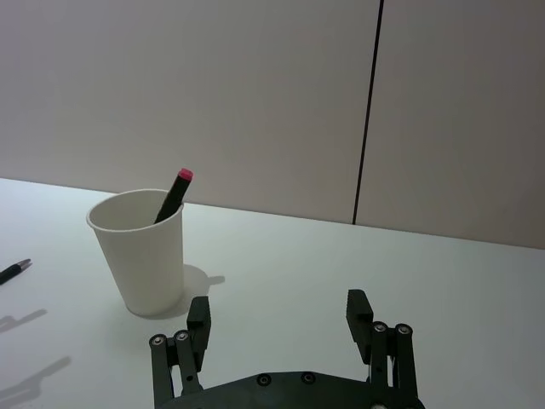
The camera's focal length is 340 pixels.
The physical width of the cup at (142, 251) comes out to 7 cm.
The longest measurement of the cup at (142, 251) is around 13 cm.
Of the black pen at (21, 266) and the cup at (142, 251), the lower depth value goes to the cup.
